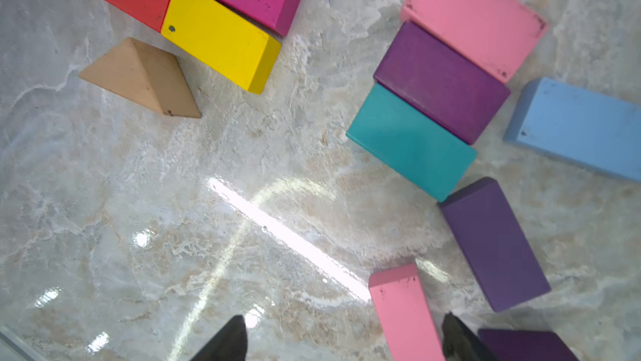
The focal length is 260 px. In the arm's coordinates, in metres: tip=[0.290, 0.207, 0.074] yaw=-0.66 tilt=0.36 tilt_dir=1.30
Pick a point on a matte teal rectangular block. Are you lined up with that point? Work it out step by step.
Matte teal rectangular block: at (391, 129)
Going straight down, the gripper lands at: (365, 255)
Gap right in the picture ≈ 0.014 m
Gap up in the picture ≈ 0.072 m
Picture right, in the arm's axes = (cos(yaw), sin(yaw)) = (cos(-0.66), sin(-0.66)) = (0.790, -0.613)
Picture up, in the arm's axes = (-sin(yaw), cos(yaw)) = (0.613, 0.790)
Move = gap right × picture right + gap up × picture up = 0.014 × (0.790, -0.613) + 0.072 × (0.613, 0.790) = (0.055, 0.048) m
Goal = tip + move = (0.290, 0.207) + (0.055, 0.048) = (0.345, 0.255) m
Length of the move = √(0.055² + 0.048²) = 0.073 m
Lined up (within 0.02 m)? 0.073 ≥ 0.02, so no
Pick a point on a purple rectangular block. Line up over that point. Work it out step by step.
Purple rectangular block: at (535, 354)
Going straight down, the gripper lands at: (365, 255)
Gap right in the picture ≈ 0.092 m
Gap up in the picture ≈ -0.036 m
Picture right, in the arm's axes = (cos(yaw), sin(yaw)) = (cos(-0.66), sin(-0.66)) = (0.790, -0.613)
Picture up, in the arm's axes = (-sin(yaw), cos(yaw)) = (0.613, 0.790)
Move = gap right × picture right + gap up × picture up = 0.092 × (0.790, -0.613) + (-0.036) × (0.613, 0.790) = (0.051, -0.085) m
Goal = tip + move = (0.290, 0.207) + (0.051, -0.085) = (0.341, 0.122) m
Length of the move = √(0.051² + (-0.085)²) = 0.099 m
Already lined up (within 0.02 m)? 0.099 ≥ 0.02, so no
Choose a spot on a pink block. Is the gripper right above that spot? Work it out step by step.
Pink block: at (456, 4)
Going straight down, the gripper lands at: (365, 255)
Gap right in the picture ≈ 0.044 m
Gap up in the picture ≈ 0.125 m
Picture right, in the arm's axes = (cos(yaw), sin(yaw)) = (cos(-0.66), sin(-0.66)) = (0.790, -0.613)
Picture up, in the arm's axes = (-sin(yaw), cos(yaw)) = (0.613, 0.790)
Move = gap right × picture right + gap up × picture up = 0.044 × (0.790, -0.613) + 0.125 × (0.613, 0.790) = (0.111, 0.072) m
Goal = tip + move = (0.290, 0.207) + (0.111, 0.072) = (0.401, 0.279) m
Length of the move = √(0.111² + 0.072²) = 0.132 m
Lined up (within 0.02 m)? 0.132 ≥ 0.02, so no
